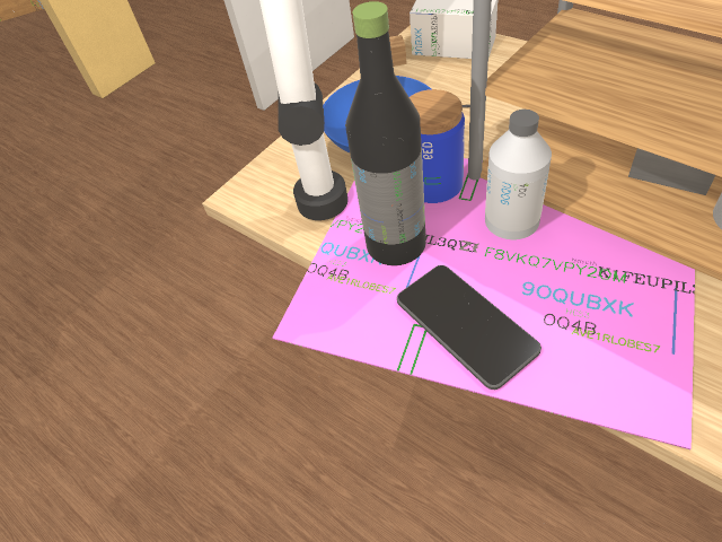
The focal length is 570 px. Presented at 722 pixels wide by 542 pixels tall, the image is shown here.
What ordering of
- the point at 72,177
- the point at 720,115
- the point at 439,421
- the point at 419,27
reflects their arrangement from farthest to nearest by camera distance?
the point at 72,177, the point at 439,421, the point at 419,27, the point at 720,115

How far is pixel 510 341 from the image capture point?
23.67 inches

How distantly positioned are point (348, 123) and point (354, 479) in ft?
3.025

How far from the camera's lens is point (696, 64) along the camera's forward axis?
2.114 ft

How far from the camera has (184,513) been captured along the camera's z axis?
49.56 inches

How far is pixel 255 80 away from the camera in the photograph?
207.8 centimetres

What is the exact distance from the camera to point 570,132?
2.607 feet

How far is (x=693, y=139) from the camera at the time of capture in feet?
1.870

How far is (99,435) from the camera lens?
4.607ft

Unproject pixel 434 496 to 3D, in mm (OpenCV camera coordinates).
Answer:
(158, 483, 1216)

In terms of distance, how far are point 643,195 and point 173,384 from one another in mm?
1199

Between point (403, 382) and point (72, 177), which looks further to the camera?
point (72, 177)

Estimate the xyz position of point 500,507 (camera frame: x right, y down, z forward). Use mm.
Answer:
(291, 494, 1186)

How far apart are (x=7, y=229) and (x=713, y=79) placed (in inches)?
81.14

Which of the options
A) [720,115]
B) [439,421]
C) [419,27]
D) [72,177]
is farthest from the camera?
[72,177]

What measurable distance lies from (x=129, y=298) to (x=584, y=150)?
135.9cm

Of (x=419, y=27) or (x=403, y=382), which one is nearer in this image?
(x=419, y=27)

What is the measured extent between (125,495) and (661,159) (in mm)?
1271

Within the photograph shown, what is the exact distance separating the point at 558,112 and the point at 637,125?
0.081 metres

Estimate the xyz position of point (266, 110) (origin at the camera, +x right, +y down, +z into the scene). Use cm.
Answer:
(-36.2, -61.9, 218.2)

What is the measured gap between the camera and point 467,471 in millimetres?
1240

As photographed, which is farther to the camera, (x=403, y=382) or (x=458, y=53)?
(x=403, y=382)

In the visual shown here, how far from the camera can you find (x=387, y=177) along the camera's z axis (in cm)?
58.4
